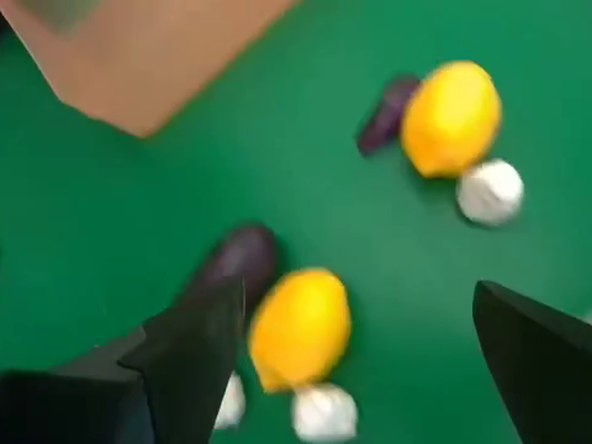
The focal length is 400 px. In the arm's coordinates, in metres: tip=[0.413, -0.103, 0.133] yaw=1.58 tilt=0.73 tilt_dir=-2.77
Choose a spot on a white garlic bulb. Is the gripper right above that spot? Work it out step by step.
White garlic bulb: at (322, 408)
Spot straight below the gripper: (416, 324)
Error right in the picture ≈ -0.046 m
Error up in the picture ≈ -0.044 m
Picture right, in the arm's axes = (cos(yaw), sin(yaw)) = (cos(1.58), sin(1.58)) = (-0.009, 1.000)
Picture up, in the arm's axes = (-sin(yaw), cos(yaw)) = (-1.000, -0.009)
Move = error right × picture right + error up × picture up = -0.046 × (-0.009, 1.000) + (-0.044) × (-1.000, -0.009) = (0.044, -0.046) m
New position = tip + move = (0.413, -0.103) + (0.044, -0.046) = (0.457, -0.149) m
Distance to move = √(0.044² + (-0.046)²) = 0.064 m
Lined up (within 0.02 m)? 0.064 ≥ 0.02, so no
